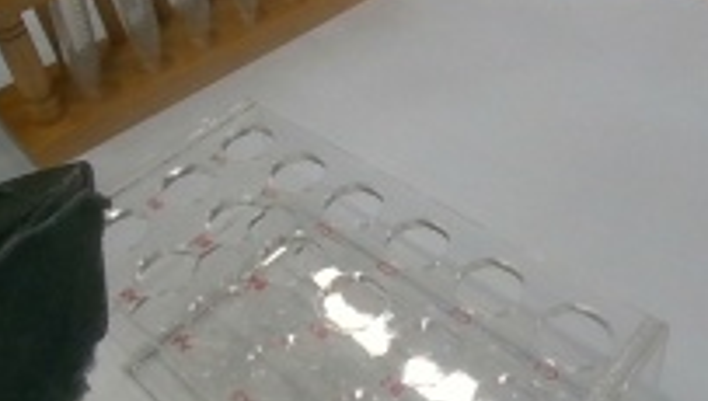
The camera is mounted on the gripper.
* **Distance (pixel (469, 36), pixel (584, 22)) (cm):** 6.1
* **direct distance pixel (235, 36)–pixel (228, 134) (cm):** 17.2
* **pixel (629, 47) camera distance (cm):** 36.9
